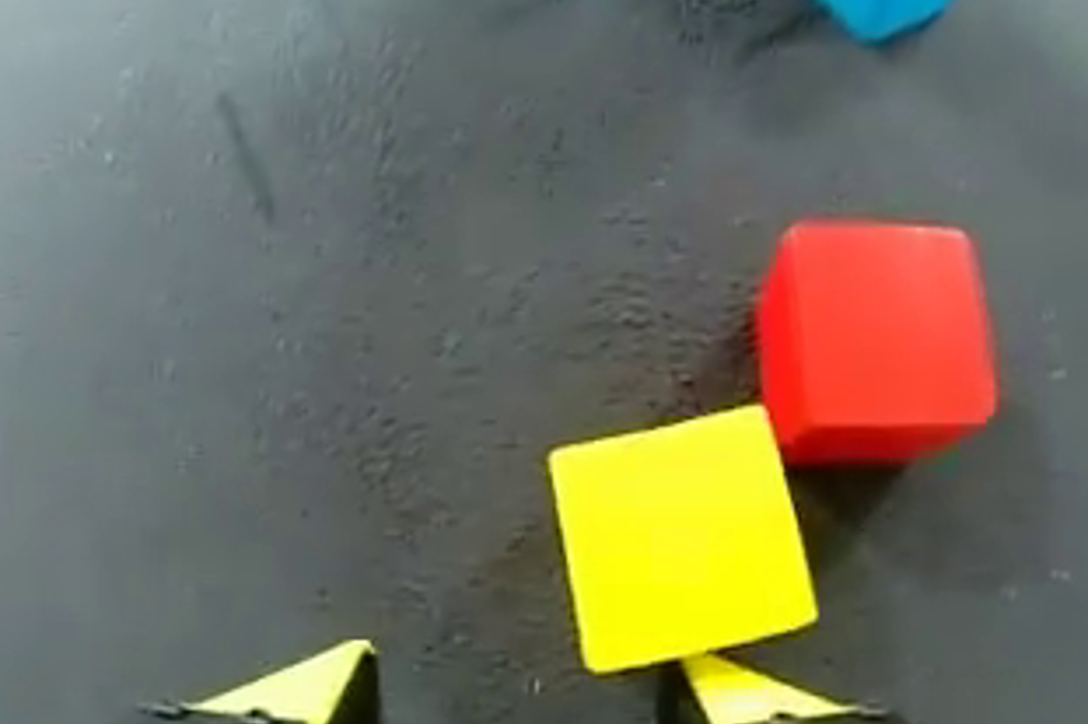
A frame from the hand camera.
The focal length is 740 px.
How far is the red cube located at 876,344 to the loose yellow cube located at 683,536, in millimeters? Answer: Straight line: 39 mm.
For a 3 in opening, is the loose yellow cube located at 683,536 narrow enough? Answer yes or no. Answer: yes
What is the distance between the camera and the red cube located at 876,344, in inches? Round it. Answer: 4 in from the camera.
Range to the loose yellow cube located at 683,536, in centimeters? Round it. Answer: Estimated at 9 cm.
